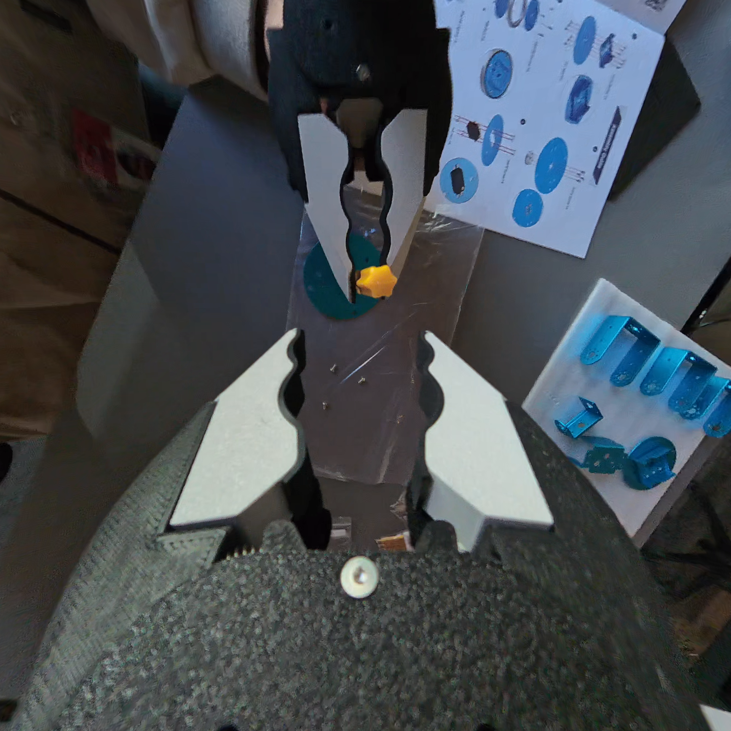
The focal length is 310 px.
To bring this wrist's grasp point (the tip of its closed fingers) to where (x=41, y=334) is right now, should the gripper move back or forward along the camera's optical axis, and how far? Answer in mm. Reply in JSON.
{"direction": "forward", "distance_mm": 90}

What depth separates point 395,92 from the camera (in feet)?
0.510

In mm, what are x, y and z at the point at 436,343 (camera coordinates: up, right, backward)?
(9, 28, -122)

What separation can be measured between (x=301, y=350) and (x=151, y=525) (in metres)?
0.080

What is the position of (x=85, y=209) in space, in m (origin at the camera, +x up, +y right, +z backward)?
(0.122, -0.219, -0.240)

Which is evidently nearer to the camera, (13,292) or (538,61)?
(13,292)

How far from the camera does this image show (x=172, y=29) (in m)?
0.208

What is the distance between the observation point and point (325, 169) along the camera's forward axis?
0.167 meters

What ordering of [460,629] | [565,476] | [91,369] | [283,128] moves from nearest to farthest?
[460,629] < [565,476] < [283,128] < [91,369]

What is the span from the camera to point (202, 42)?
0.215 metres

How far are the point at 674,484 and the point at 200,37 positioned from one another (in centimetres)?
72.5

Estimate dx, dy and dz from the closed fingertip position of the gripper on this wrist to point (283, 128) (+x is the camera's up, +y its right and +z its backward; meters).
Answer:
(0.107, -0.041, -0.006)

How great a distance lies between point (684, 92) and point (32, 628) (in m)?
0.887

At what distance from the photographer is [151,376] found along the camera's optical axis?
0.293 m

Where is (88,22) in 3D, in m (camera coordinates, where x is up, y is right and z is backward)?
(0.244, -0.197, -0.218)

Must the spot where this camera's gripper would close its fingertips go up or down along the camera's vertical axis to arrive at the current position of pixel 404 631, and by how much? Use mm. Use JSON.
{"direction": "down", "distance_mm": 53}

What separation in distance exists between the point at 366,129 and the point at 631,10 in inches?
12.80

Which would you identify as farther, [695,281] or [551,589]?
[695,281]

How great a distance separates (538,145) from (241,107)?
0.280m

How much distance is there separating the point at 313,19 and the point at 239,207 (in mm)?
162

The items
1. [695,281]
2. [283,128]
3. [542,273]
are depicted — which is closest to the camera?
[283,128]

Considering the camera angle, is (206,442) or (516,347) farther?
(516,347)

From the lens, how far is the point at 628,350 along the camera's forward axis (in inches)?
14.57

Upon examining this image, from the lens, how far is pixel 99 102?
0.761 feet

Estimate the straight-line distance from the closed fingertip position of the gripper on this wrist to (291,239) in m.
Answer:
0.183

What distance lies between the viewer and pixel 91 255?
25.6cm

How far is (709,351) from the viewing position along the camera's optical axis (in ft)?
1.304
